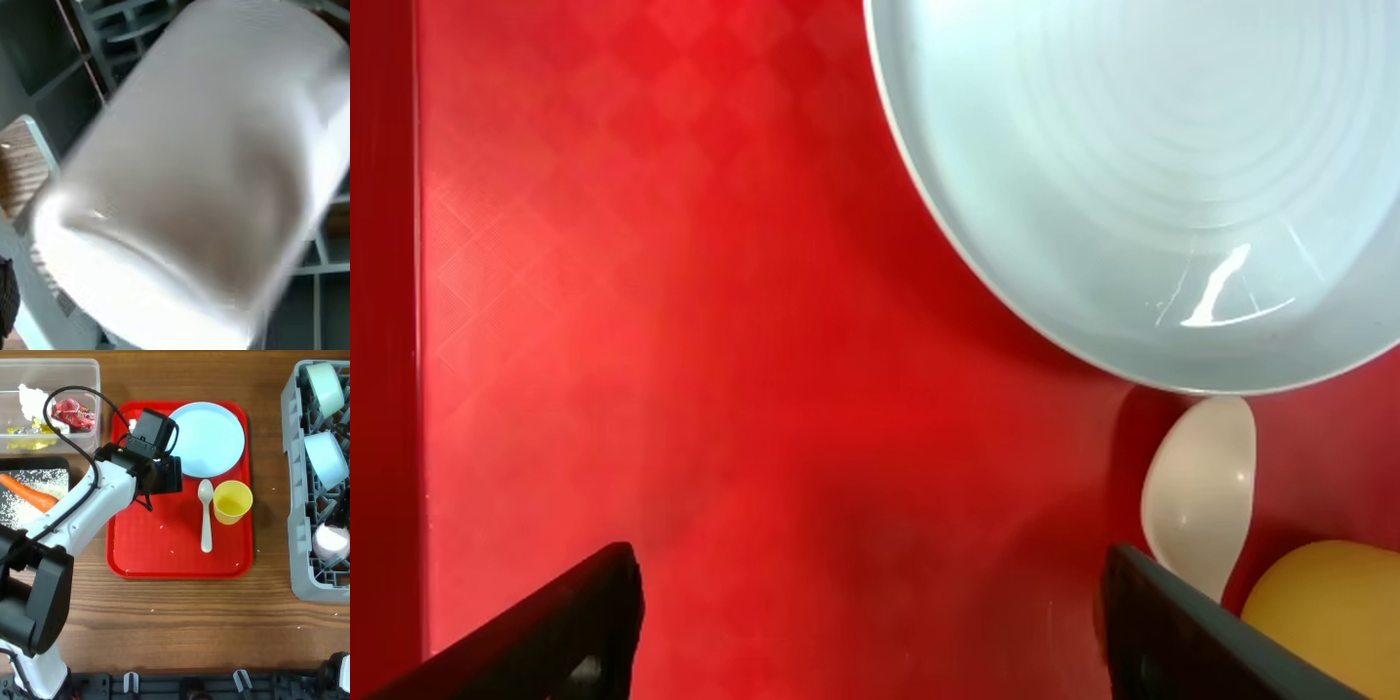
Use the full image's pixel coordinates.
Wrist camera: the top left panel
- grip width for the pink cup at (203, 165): 6.3 cm.
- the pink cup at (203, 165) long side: 10.1 cm.
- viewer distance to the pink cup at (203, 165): 10.3 cm.
